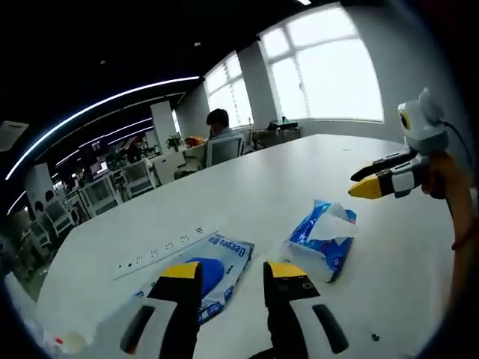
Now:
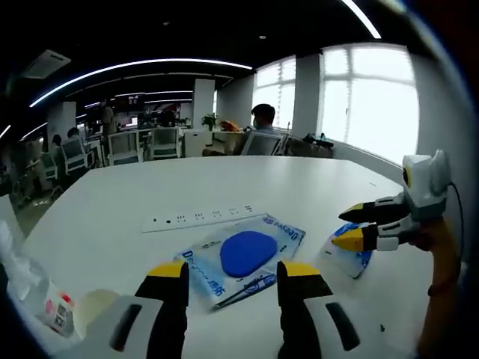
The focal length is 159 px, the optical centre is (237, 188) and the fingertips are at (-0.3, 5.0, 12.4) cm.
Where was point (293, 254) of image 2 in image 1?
[240, 275]
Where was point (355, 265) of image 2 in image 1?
[324, 269]
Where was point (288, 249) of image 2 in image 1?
[235, 269]
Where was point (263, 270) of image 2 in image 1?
[207, 299]
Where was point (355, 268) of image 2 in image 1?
[324, 271]
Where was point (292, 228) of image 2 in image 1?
[238, 243]
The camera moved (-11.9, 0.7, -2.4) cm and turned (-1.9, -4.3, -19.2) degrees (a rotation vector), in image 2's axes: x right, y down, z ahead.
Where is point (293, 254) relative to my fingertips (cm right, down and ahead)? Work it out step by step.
Same point in image 1: (240, 275)
Lens distortion: too large to triangulate
Depth ≈ 25.5 cm
Right of the camera ≈ 9.9 cm
Down from the camera ≈ 11.8 cm
From the fingertips = (right, down, depth) - fingertips = (9.9, 11.8, 25.5) - (-0.3, 5.0, 12.4) = (10.2, 6.8, 13.1) cm
If I closed now, would that point be between the fingertips? no
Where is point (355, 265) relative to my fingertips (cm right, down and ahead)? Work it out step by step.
Same point in image 1: (324, 269)
Lens distortion: too large to triangulate
Depth ≈ 19.9 cm
Right of the camera ≈ 21.1 cm
Down from the camera ≈ 13.7 cm
From the fingertips = (right, down, depth) - fingertips = (21.1, 13.7, 19.9) - (-0.3, 5.0, 12.4) = (21.4, 8.7, 7.5) cm
If I closed now, would that point be between the fingertips? no
